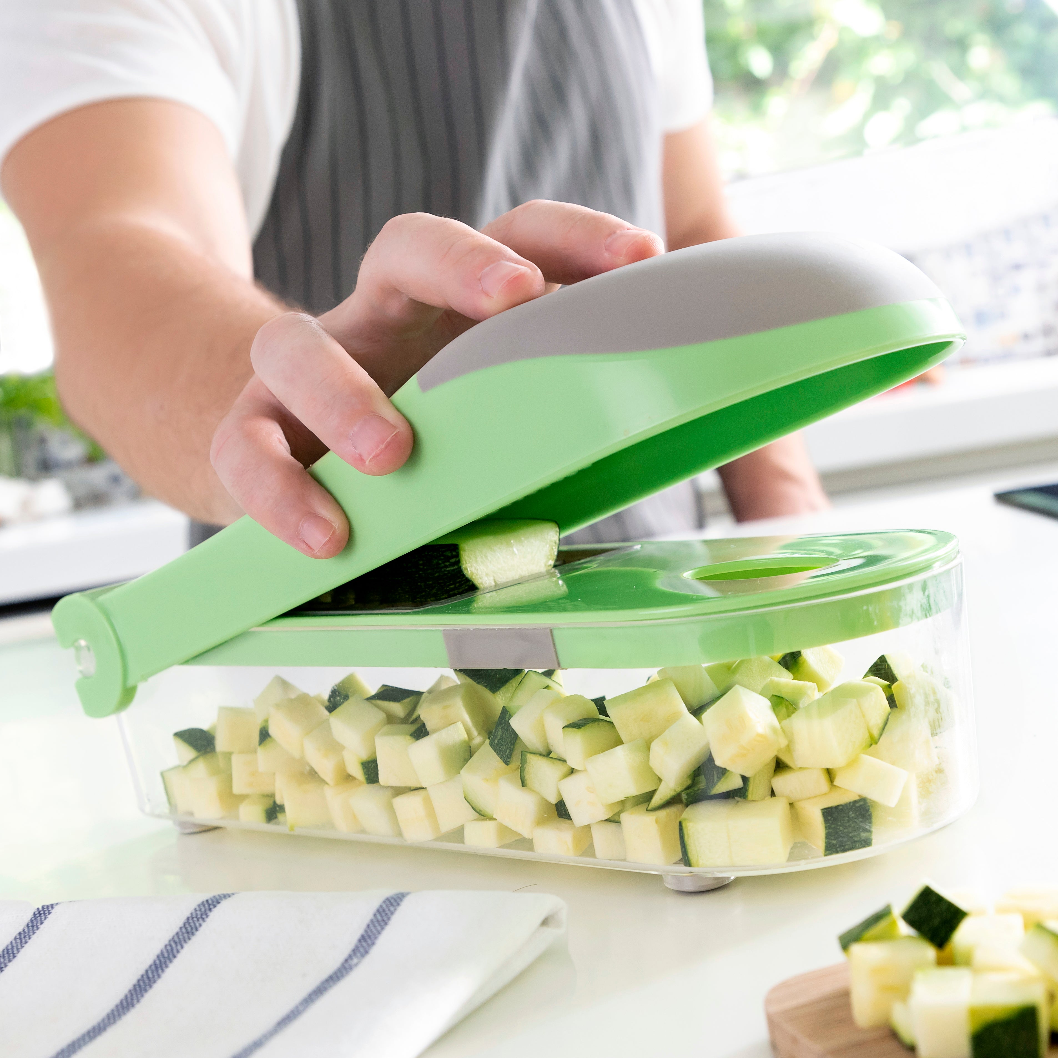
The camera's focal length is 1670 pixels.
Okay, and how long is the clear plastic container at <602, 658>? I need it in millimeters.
Based on the photo, the length of the clear plastic container at <602, 658> is estimated at 237 millimeters.
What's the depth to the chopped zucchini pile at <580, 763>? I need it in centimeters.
In camera coordinates, the chopped zucchini pile at <580, 763> has a depth of 46.1 centimeters.
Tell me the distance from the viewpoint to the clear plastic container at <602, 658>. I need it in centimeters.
The clear plastic container at <602, 658> has a depth from the camera of 46.1 centimeters.
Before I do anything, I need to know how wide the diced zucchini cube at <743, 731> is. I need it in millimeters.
A grasp on the diced zucchini cube at <743, 731> requires a jaw opening of about 19 millimeters.
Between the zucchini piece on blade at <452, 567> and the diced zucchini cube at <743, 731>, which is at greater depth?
Between the zucchini piece on blade at <452, 567> and the diced zucchini cube at <743, 731>, the more distant from the lens is the zucchini piece on blade.
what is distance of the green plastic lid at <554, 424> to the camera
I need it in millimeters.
The z-distance from the camera to the green plastic lid at <554, 424> is 462 millimeters.
